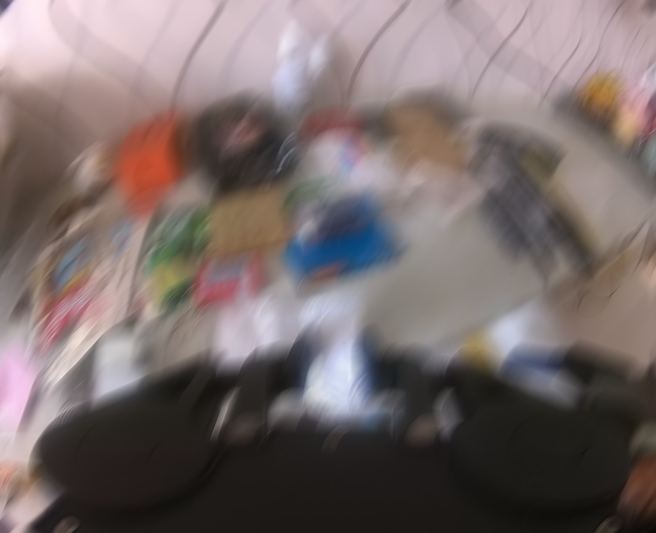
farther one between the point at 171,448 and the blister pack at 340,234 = The blister pack at 340,234
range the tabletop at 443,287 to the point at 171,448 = 20cm
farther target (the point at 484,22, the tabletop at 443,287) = The point at 484,22
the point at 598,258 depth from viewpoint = 23cm
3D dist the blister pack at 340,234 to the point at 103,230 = 23cm
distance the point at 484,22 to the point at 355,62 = 27cm
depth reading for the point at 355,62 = 39cm
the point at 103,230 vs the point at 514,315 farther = The point at 514,315
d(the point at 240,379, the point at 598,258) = 34cm
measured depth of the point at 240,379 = 8cm
